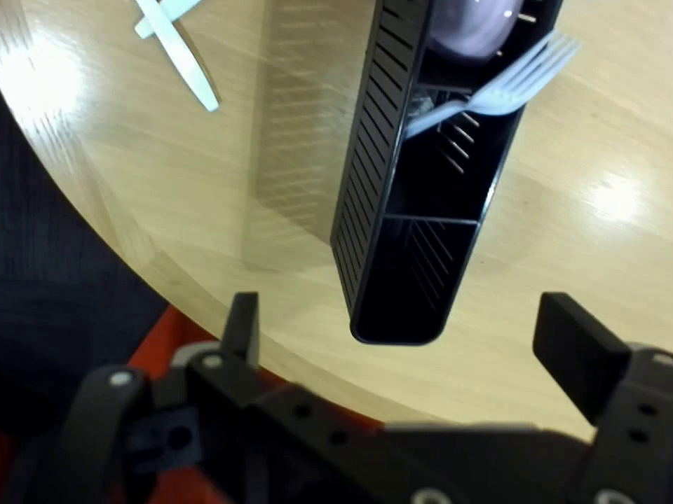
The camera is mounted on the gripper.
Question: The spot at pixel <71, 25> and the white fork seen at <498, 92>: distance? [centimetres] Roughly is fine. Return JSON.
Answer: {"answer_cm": 25}

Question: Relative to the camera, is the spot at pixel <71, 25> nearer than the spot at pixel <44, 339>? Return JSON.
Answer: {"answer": true}

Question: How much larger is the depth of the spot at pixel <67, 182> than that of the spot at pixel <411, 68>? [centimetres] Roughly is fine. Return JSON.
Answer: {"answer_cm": 10}

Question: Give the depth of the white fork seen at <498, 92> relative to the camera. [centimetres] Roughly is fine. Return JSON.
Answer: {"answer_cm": 27}

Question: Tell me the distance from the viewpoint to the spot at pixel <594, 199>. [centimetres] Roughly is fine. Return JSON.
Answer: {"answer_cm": 45}

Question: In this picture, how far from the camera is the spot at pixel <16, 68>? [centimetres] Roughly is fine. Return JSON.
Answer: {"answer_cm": 30}

